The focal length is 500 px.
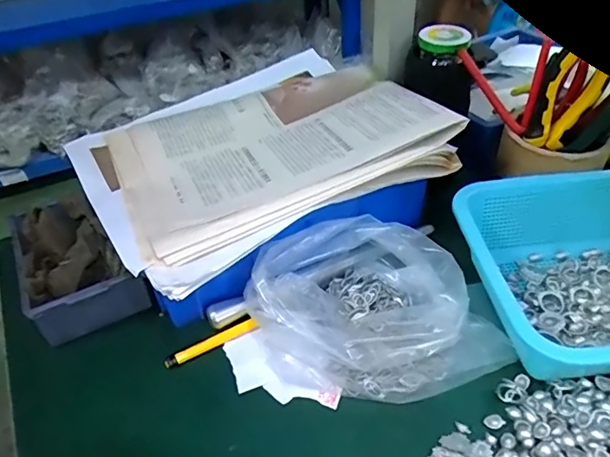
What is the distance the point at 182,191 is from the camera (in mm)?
404

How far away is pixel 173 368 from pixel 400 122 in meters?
0.28

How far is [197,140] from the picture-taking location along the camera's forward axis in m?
0.46

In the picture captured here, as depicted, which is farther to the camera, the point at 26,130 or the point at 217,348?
the point at 26,130

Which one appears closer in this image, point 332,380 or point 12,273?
point 332,380

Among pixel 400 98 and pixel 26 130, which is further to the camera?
pixel 26 130

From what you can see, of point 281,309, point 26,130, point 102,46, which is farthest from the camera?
point 26,130

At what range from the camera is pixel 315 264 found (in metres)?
0.42

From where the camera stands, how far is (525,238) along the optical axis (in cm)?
47.4

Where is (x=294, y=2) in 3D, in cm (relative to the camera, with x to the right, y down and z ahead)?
(-3.9, -81.6, 179.3)

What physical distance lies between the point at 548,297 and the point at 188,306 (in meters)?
0.31

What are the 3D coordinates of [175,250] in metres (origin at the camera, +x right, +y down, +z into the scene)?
(-0.093, 0.016, 0.357)

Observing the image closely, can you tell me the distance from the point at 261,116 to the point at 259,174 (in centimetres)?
9.2

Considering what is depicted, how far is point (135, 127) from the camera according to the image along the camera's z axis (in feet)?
1.58

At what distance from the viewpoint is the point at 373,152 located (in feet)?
1.32

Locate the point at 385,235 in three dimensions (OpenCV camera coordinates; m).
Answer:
(0.066, 0.006, 0.412)

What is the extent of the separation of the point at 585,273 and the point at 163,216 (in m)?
0.37

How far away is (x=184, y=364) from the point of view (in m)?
0.41

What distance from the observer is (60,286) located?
0.42 meters

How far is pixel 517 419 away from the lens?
35.6 cm

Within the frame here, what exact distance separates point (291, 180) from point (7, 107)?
6.829ft

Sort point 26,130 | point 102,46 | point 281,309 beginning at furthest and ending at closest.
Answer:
point 26,130, point 102,46, point 281,309

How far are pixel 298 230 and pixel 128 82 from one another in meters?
1.66
